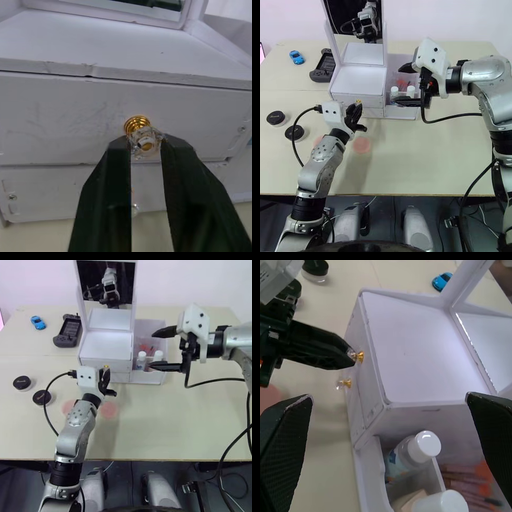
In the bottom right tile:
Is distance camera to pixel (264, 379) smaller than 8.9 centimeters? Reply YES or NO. NO
